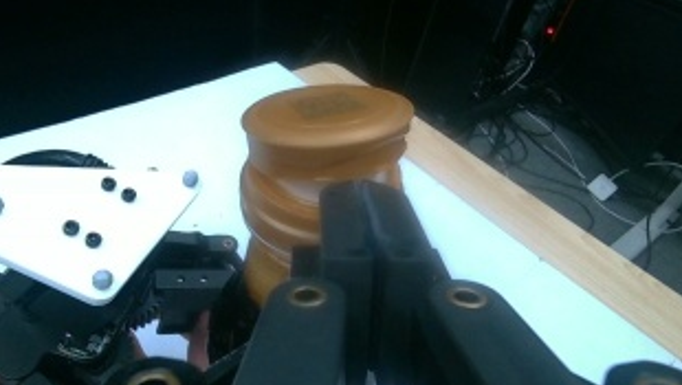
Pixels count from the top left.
depth of pixel (654,91)	152 cm
depth of pixel (236,104)	53 cm
depth of pixel (430,7)	131 cm
depth of pixel (317,12)	137 cm
depth of pixel (630,75)	159 cm
depth of pixel (344,223)	9 cm
pixel (126,269) z distance from camera	13 cm
